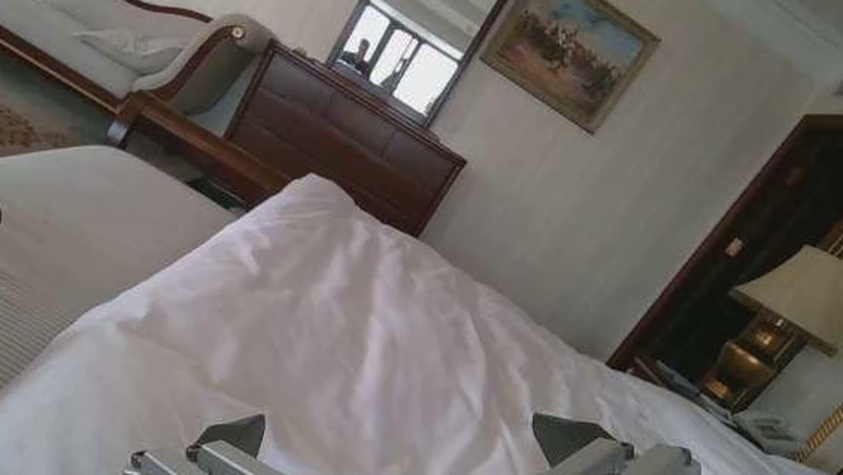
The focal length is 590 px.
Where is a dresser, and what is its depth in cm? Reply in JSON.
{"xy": [303, 120], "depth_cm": 299.9}
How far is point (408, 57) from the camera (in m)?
3.31
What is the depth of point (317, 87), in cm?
295.4
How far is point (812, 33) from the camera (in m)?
3.21
